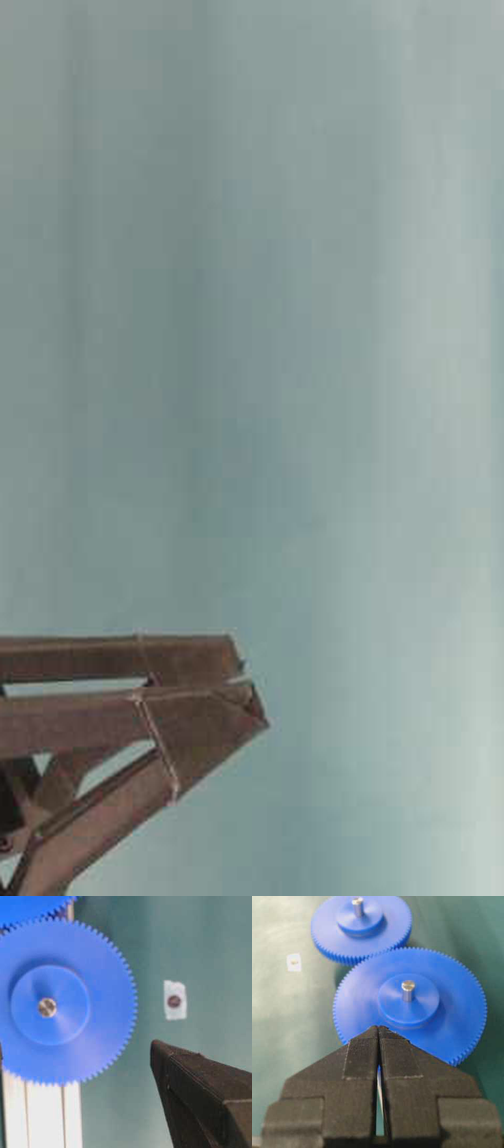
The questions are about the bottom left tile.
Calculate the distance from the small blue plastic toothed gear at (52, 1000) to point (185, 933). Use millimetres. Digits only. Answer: 140
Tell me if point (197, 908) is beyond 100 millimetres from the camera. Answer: yes
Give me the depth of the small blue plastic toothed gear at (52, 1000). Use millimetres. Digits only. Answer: 277
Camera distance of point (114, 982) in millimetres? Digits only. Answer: 305
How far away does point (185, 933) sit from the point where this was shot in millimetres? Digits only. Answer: 359
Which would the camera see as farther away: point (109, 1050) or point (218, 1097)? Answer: point (109, 1050)
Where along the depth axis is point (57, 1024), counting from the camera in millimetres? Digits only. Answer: 297
